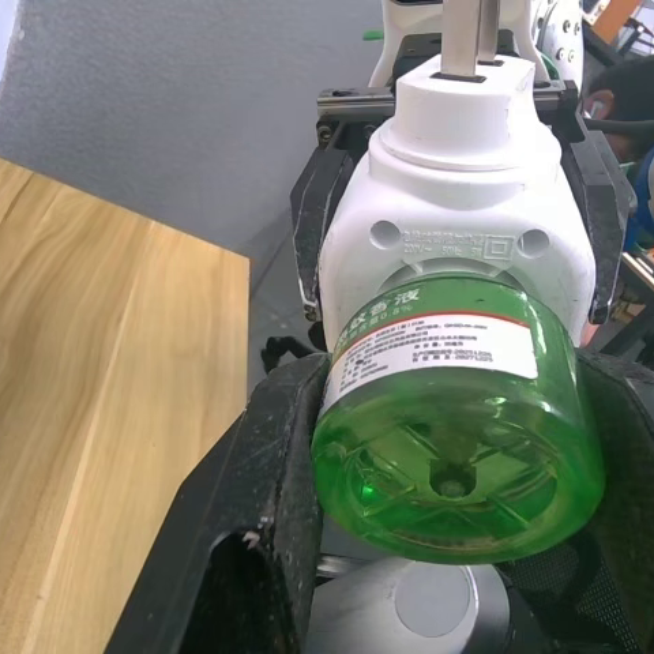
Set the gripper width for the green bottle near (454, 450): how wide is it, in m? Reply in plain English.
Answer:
The width of the green bottle near (454, 450) is 0.037 m.
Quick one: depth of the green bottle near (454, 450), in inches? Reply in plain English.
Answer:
The green bottle near (454, 450) sits 2.8 in from the camera.
